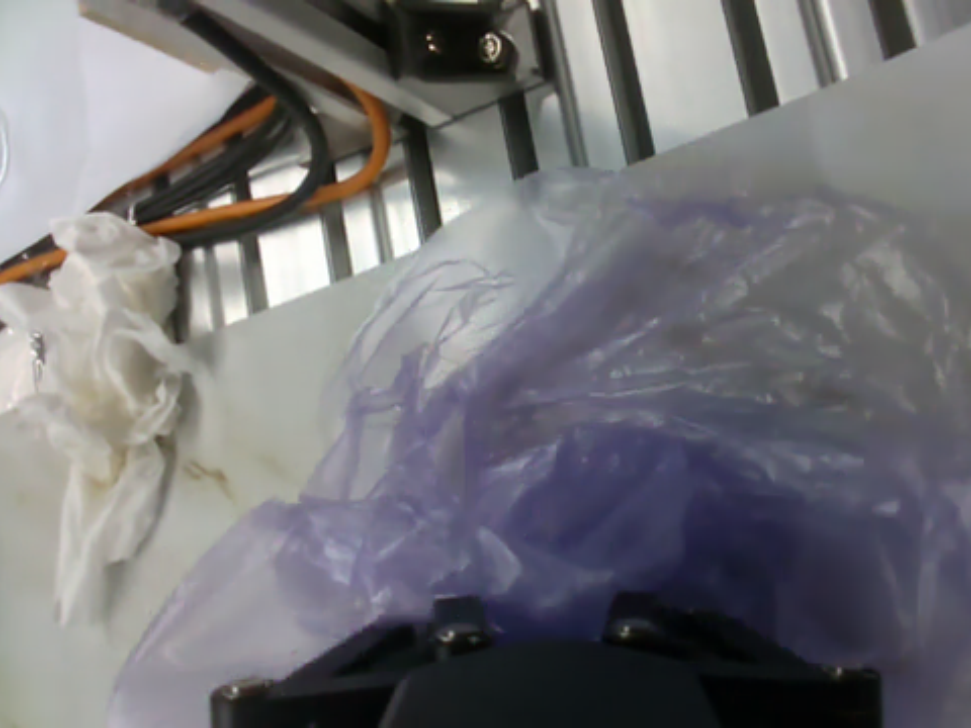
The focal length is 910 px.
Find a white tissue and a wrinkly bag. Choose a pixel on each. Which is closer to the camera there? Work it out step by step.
White tissue: at (104, 405), depth ≈ 34.3 cm
Wrinkly bag: at (684, 401), depth ≈ 23.2 cm
Depths: 23.2 < 34.3
Closer: wrinkly bag
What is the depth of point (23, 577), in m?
0.38
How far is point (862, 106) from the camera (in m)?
0.26
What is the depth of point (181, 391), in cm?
35.5
